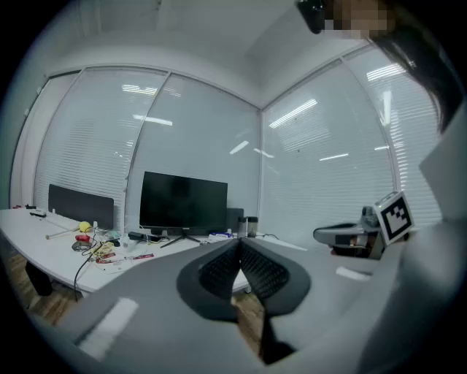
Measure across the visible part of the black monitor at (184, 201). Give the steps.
Physical span: about 36.5 cm
Edge pixels: (180, 230), (188, 177)
Span in the image = sqrt((188 - 180)^2 + (230 - 177)^2) = 54 px
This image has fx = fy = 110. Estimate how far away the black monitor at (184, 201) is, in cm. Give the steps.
Depth = focal length * physical span / span in the image = 110 * 36.5 / 54 = 74.4 cm
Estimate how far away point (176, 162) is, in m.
0.834
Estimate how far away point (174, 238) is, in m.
0.702
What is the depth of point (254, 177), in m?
1.234
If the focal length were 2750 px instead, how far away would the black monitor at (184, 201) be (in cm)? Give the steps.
Depth = focal length * physical span / span in the image = 2750 * 36.5 / 54 = 1858.8 cm
